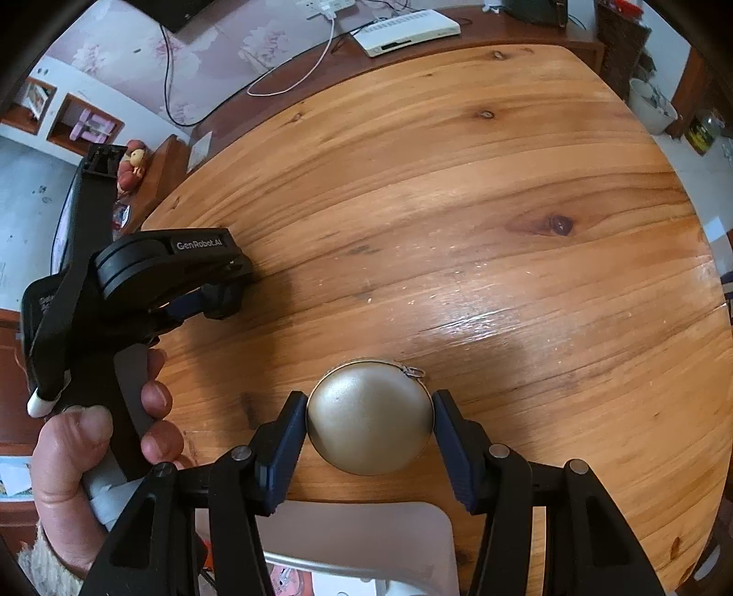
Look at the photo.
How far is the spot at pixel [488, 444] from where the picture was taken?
Roughly 78 mm
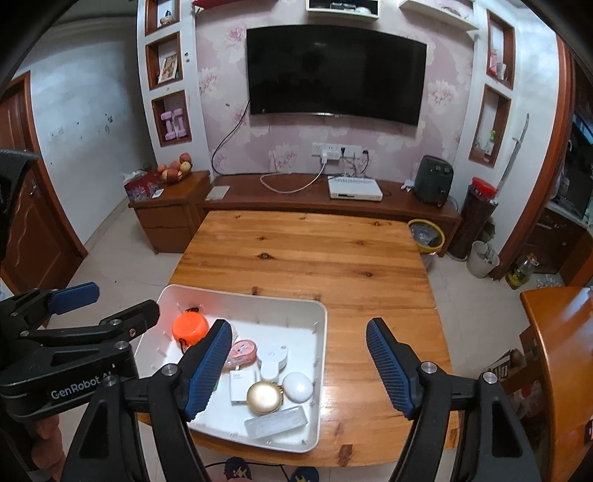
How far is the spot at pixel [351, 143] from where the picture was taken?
Roughly 1353 mm
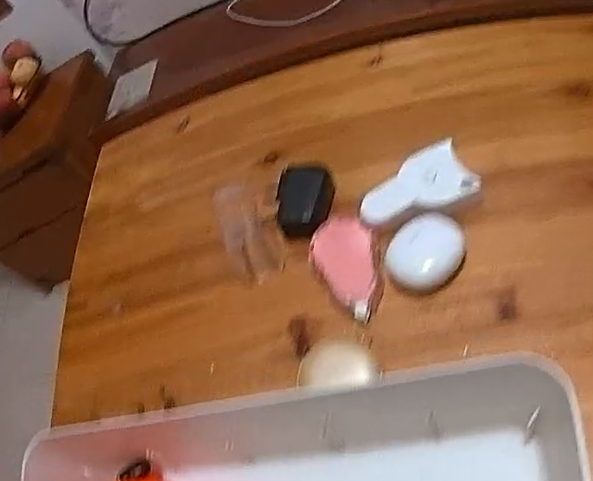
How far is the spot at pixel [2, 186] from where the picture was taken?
Roughly 1161 mm
